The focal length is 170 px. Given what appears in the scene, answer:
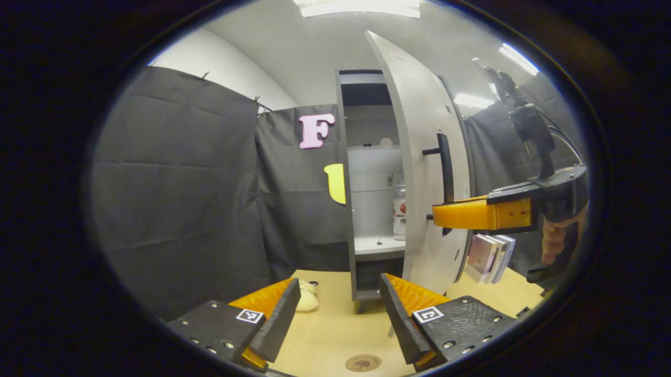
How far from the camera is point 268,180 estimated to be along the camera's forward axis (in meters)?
1.016

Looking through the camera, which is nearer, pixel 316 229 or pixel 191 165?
pixel 191 165

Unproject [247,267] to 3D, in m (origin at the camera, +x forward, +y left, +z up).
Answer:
(0.794, 0.516, -0.513)

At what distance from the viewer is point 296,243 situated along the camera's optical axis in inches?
36.63

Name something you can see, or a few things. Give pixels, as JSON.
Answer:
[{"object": "red label", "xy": [399, 209]}, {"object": "light wooden desk", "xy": [335, 324]}, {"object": "white shelf", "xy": [377, 245]}, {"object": "tall grey cabinet door", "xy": [419, 173]}, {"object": "round brown coaster", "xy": [363, 362]}]

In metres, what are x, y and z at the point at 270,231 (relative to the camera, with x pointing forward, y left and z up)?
(0.945, 0.395, -0.282)

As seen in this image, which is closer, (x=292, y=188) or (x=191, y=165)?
(x=191, y=165)

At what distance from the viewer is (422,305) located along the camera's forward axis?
2.83 inches

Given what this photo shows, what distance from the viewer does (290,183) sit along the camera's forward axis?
1.011 meters

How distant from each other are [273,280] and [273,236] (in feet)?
1.259

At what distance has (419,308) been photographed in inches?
2.76

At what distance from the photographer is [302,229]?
93.4 cm

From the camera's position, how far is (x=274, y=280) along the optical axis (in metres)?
0.937

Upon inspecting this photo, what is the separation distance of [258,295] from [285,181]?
96.9 cm

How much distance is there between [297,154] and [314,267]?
0.810 meters

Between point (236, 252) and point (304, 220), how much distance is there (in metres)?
0.458

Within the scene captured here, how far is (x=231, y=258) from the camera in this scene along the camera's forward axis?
72.4cm
